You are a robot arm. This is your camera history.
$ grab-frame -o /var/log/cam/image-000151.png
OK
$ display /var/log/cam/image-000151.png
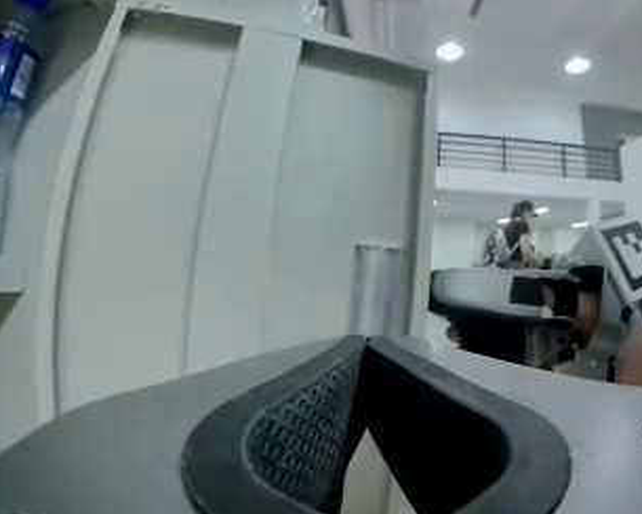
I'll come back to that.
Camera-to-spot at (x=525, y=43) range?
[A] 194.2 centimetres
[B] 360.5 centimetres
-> B
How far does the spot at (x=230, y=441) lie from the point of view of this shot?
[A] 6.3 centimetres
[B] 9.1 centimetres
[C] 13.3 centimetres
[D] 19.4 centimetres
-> A
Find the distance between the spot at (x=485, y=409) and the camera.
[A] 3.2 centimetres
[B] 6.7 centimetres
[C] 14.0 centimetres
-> B
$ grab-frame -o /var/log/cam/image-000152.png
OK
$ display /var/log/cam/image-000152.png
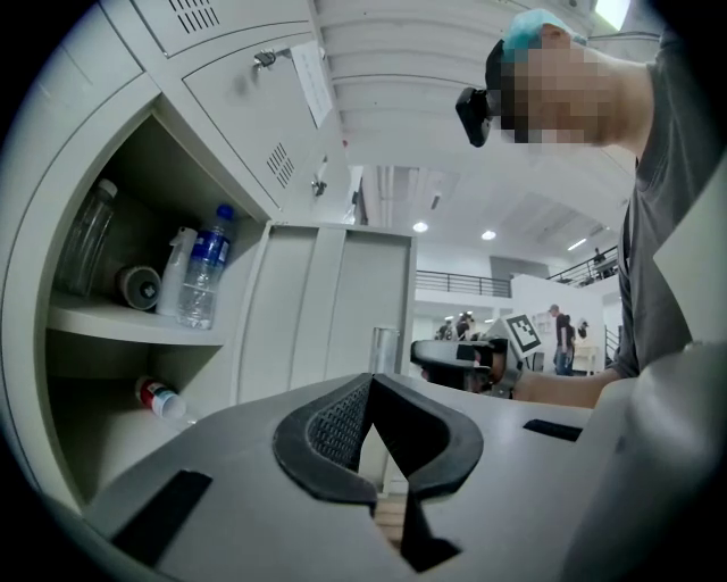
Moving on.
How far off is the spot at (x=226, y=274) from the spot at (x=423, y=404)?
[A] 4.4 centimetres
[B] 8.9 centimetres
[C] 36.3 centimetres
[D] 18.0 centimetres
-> C
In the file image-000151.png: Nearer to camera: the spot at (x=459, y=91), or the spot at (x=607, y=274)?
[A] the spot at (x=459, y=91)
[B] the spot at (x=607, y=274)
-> B
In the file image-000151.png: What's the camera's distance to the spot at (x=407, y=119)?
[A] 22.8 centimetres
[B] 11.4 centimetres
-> A
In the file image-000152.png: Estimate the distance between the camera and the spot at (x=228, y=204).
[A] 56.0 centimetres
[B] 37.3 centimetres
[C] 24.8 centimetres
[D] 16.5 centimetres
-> C
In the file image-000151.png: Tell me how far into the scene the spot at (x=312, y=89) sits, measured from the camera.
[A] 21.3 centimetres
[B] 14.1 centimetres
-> A
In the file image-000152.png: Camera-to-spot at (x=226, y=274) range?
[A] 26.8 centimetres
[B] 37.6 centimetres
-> A
